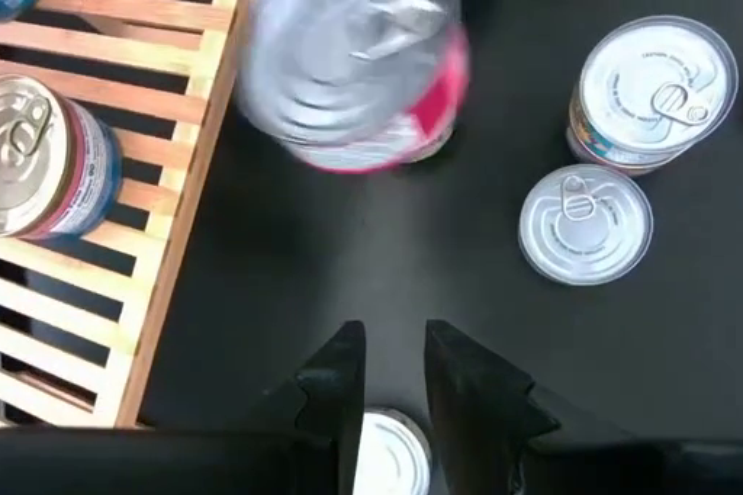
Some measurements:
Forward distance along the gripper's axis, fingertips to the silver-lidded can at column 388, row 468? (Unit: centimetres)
18.0 centimeters
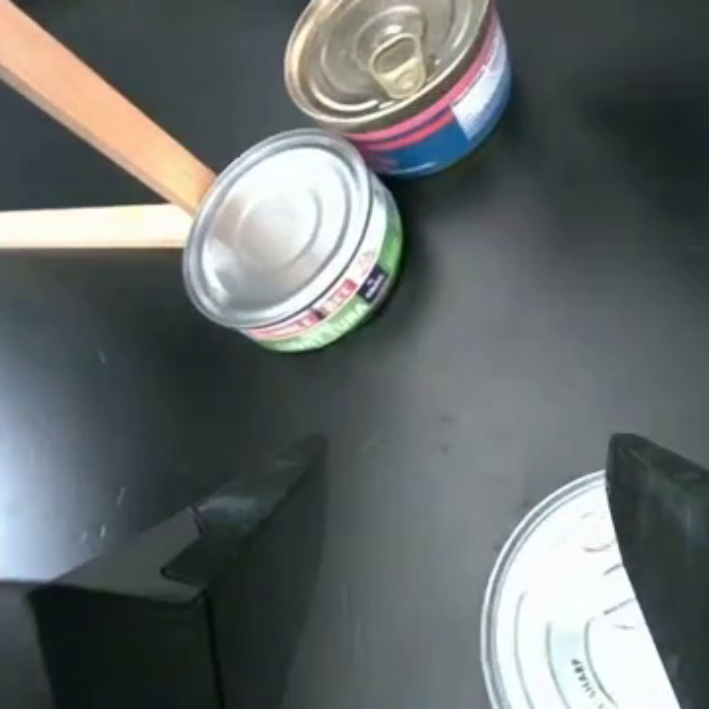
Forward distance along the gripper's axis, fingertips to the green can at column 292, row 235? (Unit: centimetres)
14.4 centimeters
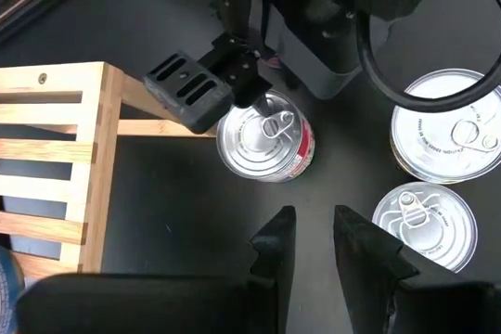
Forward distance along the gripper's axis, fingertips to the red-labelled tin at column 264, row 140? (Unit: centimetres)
17.6 centimeters
